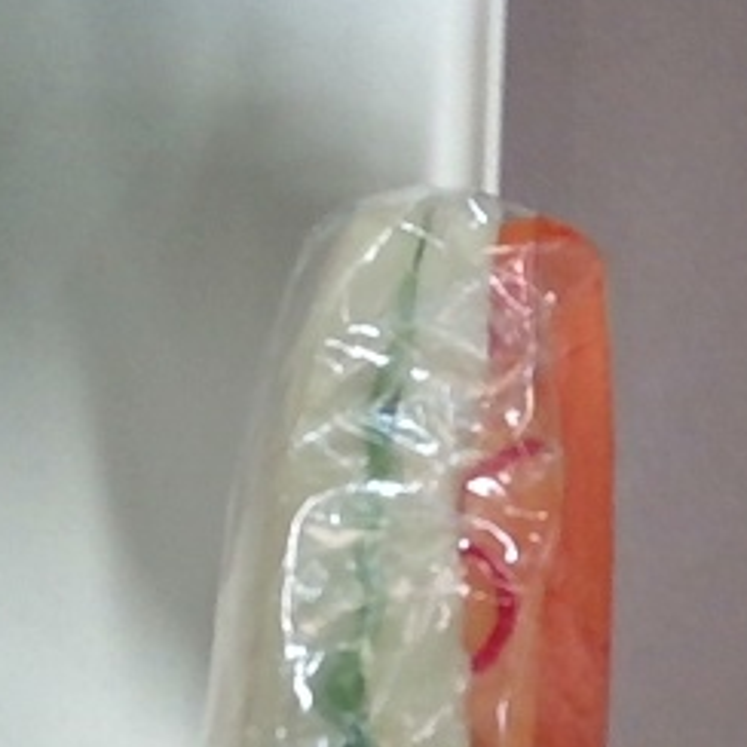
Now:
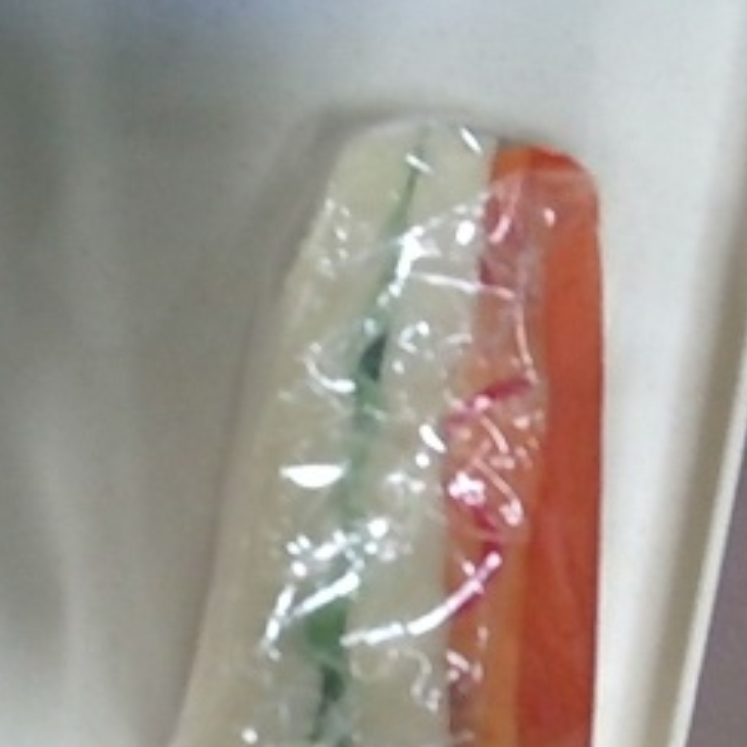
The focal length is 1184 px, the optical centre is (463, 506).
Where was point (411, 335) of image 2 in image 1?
moved
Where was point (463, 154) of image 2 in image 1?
moved
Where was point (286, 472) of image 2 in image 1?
moved
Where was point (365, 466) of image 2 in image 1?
moved
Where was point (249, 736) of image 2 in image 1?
moved
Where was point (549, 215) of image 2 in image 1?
moved
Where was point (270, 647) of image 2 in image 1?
moved
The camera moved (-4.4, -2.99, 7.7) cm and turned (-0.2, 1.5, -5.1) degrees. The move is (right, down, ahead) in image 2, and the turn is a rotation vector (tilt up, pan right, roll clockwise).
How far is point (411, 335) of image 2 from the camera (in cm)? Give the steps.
In image 1: it moved, so can't triangulate
Depth ≈ 17.1 cm
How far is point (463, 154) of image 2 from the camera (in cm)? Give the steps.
In image 1: it moved, so can't triangulate
Depth ≈ 17.7 cm
